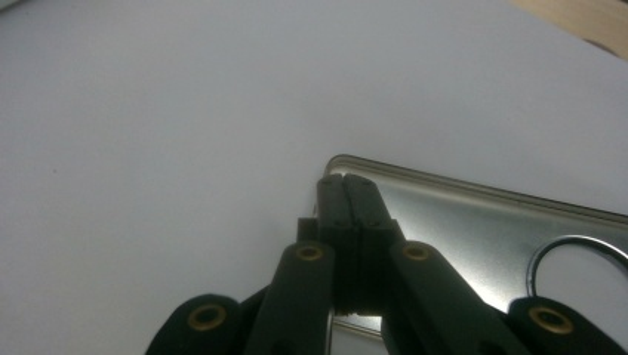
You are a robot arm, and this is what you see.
Input: Work out how far the spot at [245, 154] is from the camera's viewpoint. Answer in mm.
Output: Around 173 mm.
Input: Give an estimate of the distance between the spot at [333, 337] and the spot at [51, 194]. Answer in mm.
Output: 155 mm
Input: Which is nearer in depth, the spot at [277, 90] or the spot at [425, 206]?
Output: I'd say the spot at [425, 206].
Input: What's farther from the viewpoint: the spot at [333, 337] or the spot at [51, 194]?
Output: Probably the spot at [51, 194].
Input: How far back from the lens is the spot at [485, 246] in mm?
Output: 154 mm or so.
Input: How much distance separates the camera from the spot at [39, 329] in mm?
Output: It's roughly 137 mm from the lens.
Input: how far between the spot at [39, 329] and the spot at [485, 246]
Answer in mm.
Output: I'd say 203 mm.
